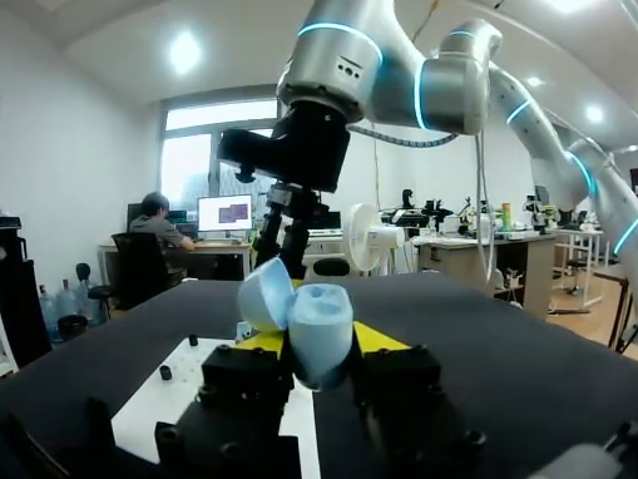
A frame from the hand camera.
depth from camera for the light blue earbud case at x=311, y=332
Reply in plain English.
The camera is separated from the light blue earbud case at x=311, y=332 by 9.5 centimetres.

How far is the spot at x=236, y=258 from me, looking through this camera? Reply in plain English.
The spot at x=236, y=258 lies at roughly 217.7 centimetres from the camera.

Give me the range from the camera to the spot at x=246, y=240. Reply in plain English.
The spot at x=246, y=240 is at a depth of 231.0 centimetres.

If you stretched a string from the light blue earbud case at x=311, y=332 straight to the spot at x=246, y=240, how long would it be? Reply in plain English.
Taking depth into account, the light blue earbud case at x=311, y=332 and the spot at x=246, y=240 are 230.8 centimetres apart.

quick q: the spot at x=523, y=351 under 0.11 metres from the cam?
No

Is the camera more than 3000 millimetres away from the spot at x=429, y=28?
No

